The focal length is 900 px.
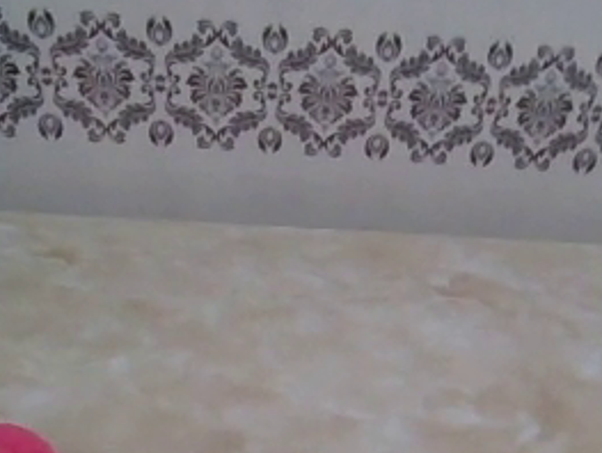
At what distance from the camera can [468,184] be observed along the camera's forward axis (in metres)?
0.525

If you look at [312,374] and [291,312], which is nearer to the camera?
[312,374]

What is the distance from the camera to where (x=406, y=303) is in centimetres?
45.5

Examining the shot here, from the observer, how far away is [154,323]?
1.395 feet

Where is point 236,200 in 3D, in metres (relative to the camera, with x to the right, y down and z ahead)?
(-0.037, -0.014, 0.528)

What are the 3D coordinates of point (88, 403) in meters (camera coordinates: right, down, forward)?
(-0.089, 0.074, 0.371)

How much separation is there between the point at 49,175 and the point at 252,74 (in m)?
0.130

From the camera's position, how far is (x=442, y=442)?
364 millimetres

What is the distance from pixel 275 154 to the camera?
517 millimetres

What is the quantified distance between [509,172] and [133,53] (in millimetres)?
217

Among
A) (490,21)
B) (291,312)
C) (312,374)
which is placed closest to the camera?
(312,374)

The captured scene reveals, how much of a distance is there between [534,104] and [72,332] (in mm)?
276

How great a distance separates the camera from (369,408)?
1.249 ft

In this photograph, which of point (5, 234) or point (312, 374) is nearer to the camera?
point (312, 374)

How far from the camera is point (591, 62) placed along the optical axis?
19.51 inches

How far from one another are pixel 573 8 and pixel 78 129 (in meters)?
0.271

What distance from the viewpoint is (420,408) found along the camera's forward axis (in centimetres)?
38.3

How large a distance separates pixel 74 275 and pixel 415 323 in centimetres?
17.2

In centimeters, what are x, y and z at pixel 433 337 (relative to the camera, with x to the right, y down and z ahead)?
(6.4, 5.3, 43.0)

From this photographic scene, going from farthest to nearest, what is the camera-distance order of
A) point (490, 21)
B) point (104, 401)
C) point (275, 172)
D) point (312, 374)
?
point (275, 172) → point (490, 21) → point (312, 374) → point (104, 401)

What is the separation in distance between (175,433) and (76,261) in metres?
0.143

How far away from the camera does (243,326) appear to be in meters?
0.428

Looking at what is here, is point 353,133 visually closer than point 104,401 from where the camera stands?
No
